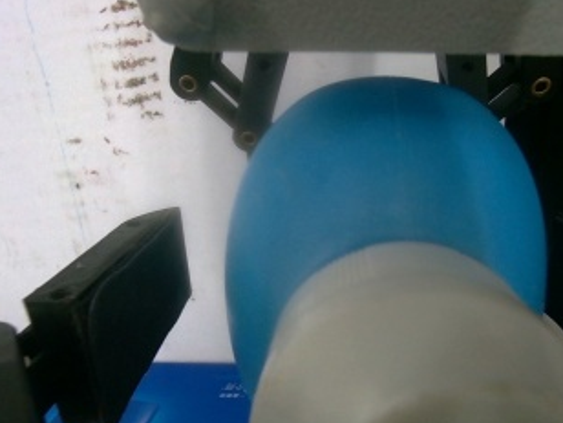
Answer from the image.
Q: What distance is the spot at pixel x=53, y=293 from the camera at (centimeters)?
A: around 7 cm
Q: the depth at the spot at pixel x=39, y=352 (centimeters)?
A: around 7 cm
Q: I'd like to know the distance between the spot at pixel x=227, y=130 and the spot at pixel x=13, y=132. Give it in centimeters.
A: around 15 cm
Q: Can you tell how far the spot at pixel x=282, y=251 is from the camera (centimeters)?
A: around 9 cm
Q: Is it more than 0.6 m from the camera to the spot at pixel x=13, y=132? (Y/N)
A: N
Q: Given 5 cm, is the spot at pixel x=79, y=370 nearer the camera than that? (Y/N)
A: N
